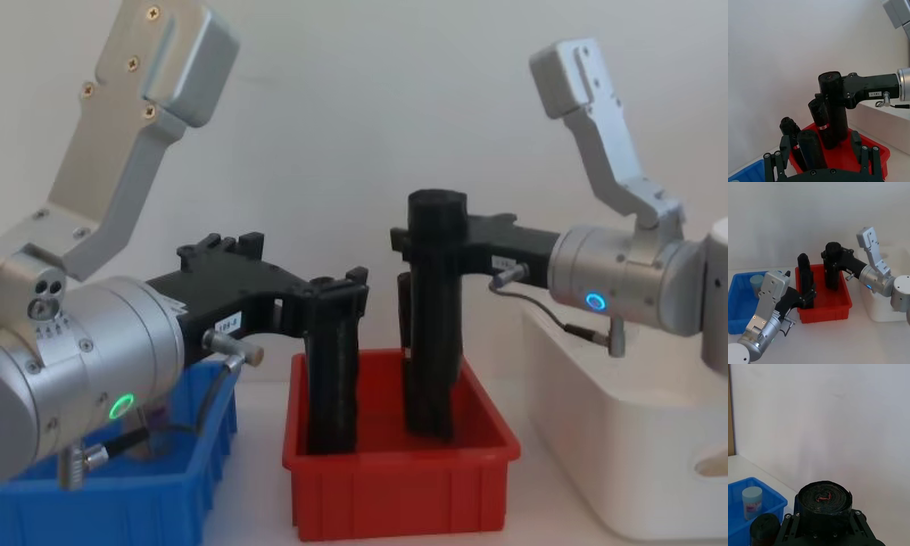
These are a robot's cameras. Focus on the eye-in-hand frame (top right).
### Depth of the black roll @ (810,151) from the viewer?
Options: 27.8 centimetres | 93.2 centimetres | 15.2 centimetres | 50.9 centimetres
27.8 centimetres

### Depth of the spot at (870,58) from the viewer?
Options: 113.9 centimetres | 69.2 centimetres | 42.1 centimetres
69.2 centimetres

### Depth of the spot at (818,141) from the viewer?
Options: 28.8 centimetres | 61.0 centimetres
28.8 centimetres

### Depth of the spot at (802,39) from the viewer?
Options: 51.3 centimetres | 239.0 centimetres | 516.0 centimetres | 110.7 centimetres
51.3 centimetres

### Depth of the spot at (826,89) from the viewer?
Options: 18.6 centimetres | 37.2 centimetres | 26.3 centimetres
26.3 centimetres

